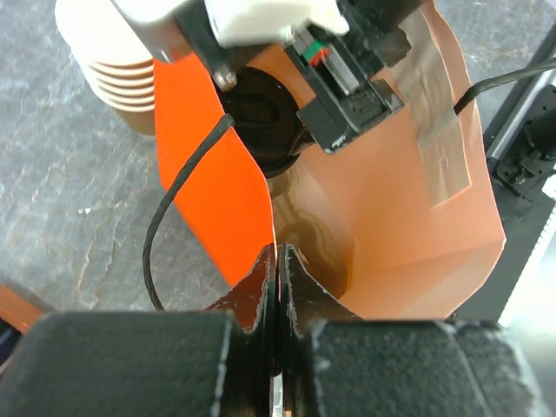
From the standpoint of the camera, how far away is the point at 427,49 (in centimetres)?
18.8

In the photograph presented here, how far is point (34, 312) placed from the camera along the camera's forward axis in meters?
0.323

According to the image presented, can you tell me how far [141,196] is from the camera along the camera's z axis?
0.381 meters

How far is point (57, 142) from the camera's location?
1.241 ft

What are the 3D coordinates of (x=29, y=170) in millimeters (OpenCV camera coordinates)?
(-276, -42, 366)

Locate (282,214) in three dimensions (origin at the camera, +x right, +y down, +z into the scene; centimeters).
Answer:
(0.0, 0.5, 34.5)

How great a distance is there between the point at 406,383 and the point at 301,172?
316 millimetres

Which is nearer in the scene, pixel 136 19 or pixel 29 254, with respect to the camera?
pixel 136 19

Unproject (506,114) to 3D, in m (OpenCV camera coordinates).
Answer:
(0.334, -0.143, 0.505)

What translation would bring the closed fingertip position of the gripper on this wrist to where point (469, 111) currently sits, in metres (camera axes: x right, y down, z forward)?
(0.105, -0.073, 0.039)

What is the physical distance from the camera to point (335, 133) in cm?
13.0

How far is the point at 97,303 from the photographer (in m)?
0.347

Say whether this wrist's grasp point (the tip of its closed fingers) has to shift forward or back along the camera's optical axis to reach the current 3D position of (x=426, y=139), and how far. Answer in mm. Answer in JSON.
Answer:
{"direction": "forward", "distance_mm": 62}

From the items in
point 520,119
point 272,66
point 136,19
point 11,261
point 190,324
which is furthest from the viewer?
point 520,119

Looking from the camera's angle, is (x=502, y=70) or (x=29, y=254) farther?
(x=502, y=70)

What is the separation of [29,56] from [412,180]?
1.475 feet

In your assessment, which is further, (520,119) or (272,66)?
(520,119)

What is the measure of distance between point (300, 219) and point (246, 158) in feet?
0.692

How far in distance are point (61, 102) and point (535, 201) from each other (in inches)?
24.60

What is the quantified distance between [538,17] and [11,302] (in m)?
0.832

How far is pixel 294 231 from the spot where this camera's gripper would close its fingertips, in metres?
0.196

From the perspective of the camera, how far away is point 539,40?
21.84 inches

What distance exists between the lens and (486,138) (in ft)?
1.597

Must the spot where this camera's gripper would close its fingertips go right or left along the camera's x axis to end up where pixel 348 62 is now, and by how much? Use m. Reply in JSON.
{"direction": "right", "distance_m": 0.026}

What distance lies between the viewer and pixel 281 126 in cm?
24.8

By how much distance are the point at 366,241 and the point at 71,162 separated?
32.8 centimetres

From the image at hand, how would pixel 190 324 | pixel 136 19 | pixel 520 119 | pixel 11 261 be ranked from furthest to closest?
pixel 520 119, pixel 11 261, pixel 136 19, pixel 190 324
